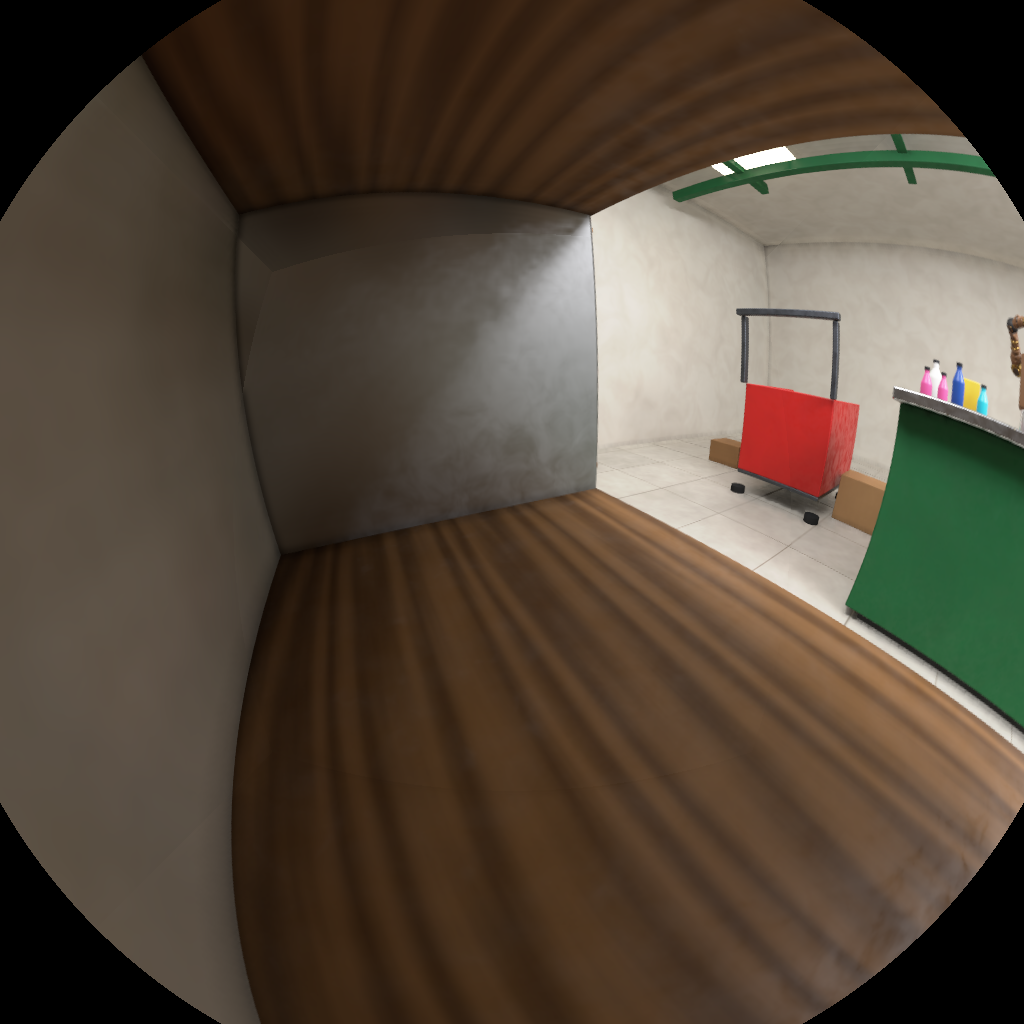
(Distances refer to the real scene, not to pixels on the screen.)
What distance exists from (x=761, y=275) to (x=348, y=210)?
664.7 cm

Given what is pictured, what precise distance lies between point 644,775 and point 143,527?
1.300 feet

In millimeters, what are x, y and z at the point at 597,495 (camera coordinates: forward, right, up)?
(686, 169, 33)

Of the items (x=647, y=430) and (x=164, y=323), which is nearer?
(x=164, y=323)

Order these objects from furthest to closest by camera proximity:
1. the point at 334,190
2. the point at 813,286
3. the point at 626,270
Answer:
the point at 813,286 > the point at 626,270 > the point at 334,190

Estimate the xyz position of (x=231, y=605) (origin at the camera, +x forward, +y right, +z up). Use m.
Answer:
(0.280, -0.293, -0.098)

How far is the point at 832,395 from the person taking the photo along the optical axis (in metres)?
1.45

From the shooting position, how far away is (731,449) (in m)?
2.96

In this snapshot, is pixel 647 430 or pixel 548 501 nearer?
pixel 548 501

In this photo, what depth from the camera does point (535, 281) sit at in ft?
1.70

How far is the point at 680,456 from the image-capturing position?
3388 mm

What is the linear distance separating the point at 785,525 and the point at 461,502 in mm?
2236

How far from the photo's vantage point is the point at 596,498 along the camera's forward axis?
67.1 centimetres

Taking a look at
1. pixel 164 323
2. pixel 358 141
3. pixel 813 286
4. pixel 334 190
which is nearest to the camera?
pixel 164 323

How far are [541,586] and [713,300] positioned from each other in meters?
5.17

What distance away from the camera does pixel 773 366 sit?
4.54 metres

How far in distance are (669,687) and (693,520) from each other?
1.99 m

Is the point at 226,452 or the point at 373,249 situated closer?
the point at 226,452

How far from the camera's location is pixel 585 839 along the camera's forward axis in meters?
0.15

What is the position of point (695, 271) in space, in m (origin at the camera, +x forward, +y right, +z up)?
(3.410, 2.365, 3.100)

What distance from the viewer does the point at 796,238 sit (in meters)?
3.03

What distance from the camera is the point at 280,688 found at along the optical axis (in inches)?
10.23

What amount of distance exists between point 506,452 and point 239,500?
43.2cm
